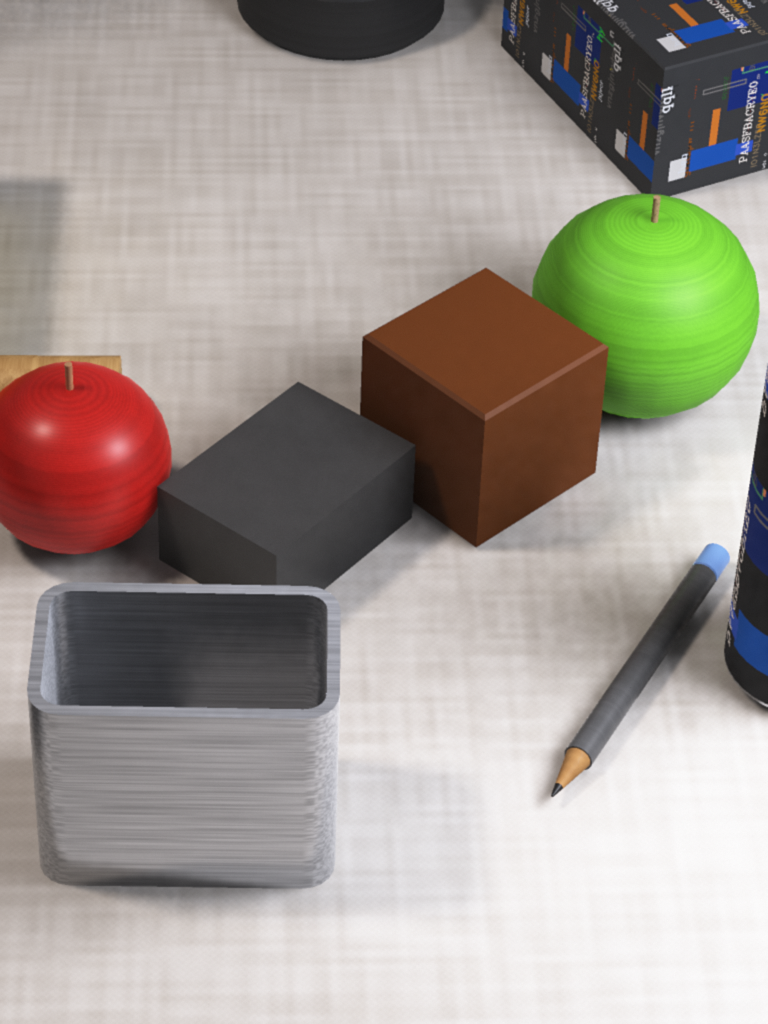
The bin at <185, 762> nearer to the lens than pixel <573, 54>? yes
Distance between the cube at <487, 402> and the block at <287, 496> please About 7.4cm apart.
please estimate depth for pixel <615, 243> Close to 100.6cm.
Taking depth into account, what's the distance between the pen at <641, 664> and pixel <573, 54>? It comes to 32.9cm.
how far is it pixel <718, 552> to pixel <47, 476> ~22.8cm
